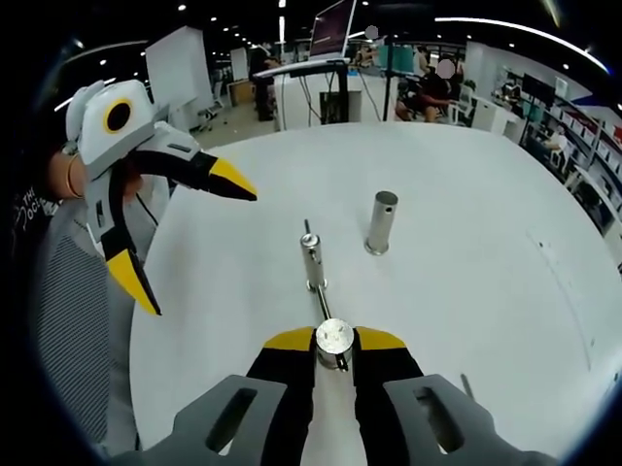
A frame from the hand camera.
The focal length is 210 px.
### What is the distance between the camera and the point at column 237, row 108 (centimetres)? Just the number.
375.1

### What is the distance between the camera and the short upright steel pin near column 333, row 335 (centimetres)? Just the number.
10.0

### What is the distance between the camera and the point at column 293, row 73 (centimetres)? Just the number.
48.9

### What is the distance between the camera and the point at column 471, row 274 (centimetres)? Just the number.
18.3

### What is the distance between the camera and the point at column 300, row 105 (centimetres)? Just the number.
162.4

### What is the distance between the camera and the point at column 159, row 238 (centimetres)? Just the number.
24.1

